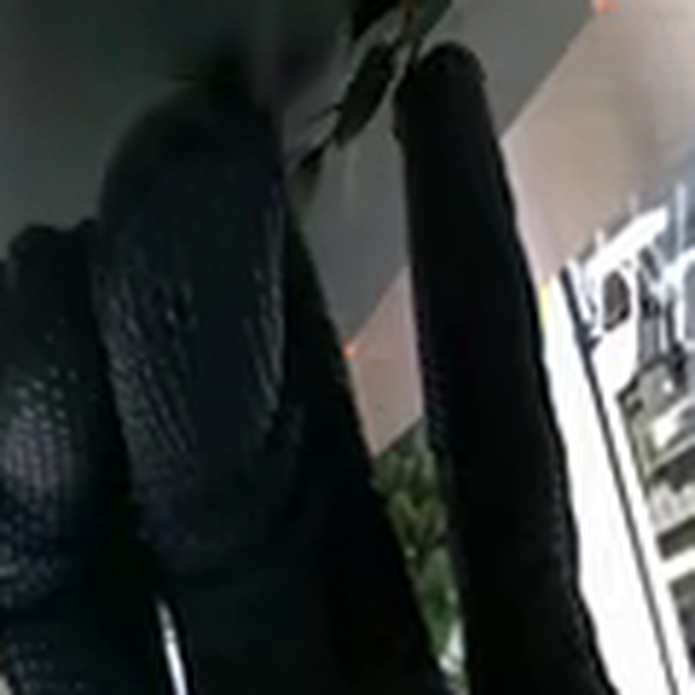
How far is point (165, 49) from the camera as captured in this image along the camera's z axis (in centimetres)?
12.7

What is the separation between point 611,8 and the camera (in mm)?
206

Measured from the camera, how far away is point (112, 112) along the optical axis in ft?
0.432

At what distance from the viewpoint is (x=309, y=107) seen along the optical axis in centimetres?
15.5

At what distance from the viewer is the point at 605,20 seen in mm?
209
